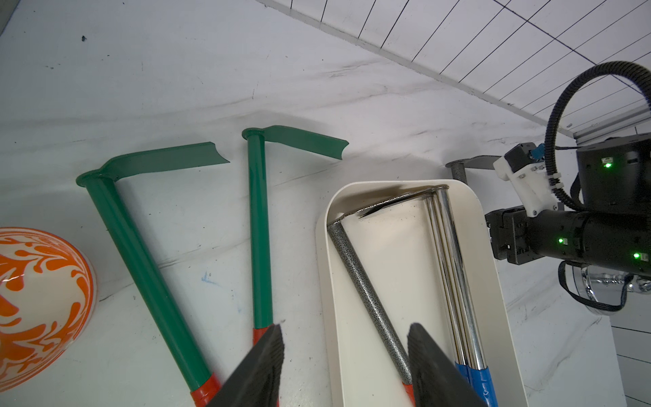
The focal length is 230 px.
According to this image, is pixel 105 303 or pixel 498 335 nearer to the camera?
pixel 105 303

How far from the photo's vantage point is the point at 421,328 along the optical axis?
0.089 m

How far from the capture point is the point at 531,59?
46.5cm

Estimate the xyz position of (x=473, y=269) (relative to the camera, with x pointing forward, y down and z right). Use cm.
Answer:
(36.5, 9.6, 22.0)

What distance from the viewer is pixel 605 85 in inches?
19.97

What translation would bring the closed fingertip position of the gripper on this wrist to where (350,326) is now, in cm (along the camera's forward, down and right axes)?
(21.9, 10.7, 2.1)

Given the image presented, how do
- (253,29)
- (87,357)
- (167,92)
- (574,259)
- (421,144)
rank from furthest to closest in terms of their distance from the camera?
(421,144)
(253,29)
(167,92)
(574,259)
(87,357)

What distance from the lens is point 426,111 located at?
0.458m

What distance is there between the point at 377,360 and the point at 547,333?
15.19 inches

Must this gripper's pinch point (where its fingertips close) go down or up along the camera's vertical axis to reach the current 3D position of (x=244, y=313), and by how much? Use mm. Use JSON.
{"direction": "down", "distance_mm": 73}

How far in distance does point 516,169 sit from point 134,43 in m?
0.528

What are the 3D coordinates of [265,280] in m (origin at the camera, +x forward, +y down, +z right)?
(0.271, 0.085, -0.083)

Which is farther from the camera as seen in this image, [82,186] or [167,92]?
[167,92]

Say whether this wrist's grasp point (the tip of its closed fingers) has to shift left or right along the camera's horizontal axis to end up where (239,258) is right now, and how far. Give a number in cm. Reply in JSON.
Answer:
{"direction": "left", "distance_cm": 12.0}

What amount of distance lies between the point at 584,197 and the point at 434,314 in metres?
0.238

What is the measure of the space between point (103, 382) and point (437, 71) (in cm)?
69.6

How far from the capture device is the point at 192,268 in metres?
0.266

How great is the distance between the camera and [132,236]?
233 millimetres

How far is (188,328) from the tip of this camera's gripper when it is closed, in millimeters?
224

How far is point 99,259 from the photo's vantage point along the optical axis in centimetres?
23.9

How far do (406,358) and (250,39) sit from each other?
1.645 ft

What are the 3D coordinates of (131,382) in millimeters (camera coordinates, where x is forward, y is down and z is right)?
(228, 167, -205)

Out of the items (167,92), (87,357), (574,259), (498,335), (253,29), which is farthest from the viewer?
(253,29)

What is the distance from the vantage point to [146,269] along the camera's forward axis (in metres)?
0.232

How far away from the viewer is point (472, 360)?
322 mm

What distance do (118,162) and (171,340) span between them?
177mm

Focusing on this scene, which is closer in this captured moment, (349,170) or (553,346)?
(349,170)
